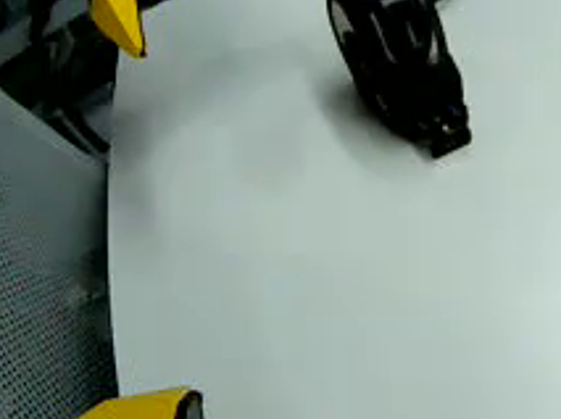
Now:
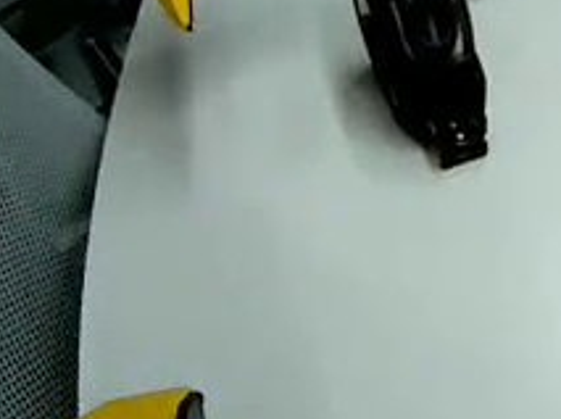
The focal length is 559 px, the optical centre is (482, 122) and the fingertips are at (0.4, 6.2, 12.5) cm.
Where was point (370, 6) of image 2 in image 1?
[350, 22]
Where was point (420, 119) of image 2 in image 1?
[407, 118]
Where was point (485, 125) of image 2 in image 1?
[466, 115]
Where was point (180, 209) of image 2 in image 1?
[193, 230]
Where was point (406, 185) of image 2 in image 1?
[398, 179]
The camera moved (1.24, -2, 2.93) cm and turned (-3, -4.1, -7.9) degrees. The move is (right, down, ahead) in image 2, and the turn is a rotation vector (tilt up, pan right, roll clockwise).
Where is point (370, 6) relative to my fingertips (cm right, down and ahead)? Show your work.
Same point in image 1: (350, 22)
Lens distortion: small
Corrected for the turn = (350, 22) rotated by (3, 4.1, 7.9) degrees = (407, -21)
Shift in x = 407 − 370 = 37 px
Pixels from centre = 407 − 482 = -75 px
Depth = (focal length × move right − pixels from centre × move ahead) / shift = (559 × 1.24 − (-75) × 2.93) / 37 = (693.16 − (-219.75)) / 37 = 912.91 / 37 = 24.7 cm
Right of the camera ≈ -5.1 cm
Down from the camera ≈ -5.3 cm
Offset = (right, down, depth) − fingertips = (-5.1, -5.3, 24.7) − (0.4, 6.2, 12.5) = (-5.5, -11.5, 12.2) cm
Between the fingers? no
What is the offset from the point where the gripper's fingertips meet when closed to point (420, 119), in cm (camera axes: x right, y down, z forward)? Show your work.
Same point in image 1: (407, 118)
Lens distortion: small
Corrected for the turn = (407, 118) rotated by (3, 4.1, 7.9) degrees = (450, 81)
Shift in y = 81 − 119 = -38 px
Pixels from centre = 81 − 122 = -41 px
Depth = (focal length × move down − pixels from centre × move ahead) / shift = (559 × (-2) − (-41) × 2.93) / (-38) = (-1118 − (-120.13)) / (-38) = -997.87 / (-38) = 26.3 cm
Right of the camera = (x − centre x) × depth / focal length = (420 − 482) × 26.3 / 559 = -2.9 cm
Down from the camera = (y − centre y) × depth / focal length = (119 − 122) × 26.3 / 559 = -0.1 cm
Offset = (right, down, depth) − fingertips = (-2.9, -0.1, 26.3) − (0.4, 6.2, 12.5) = (-3.3, -6.3, 13.8) cm
Between the fingers? no
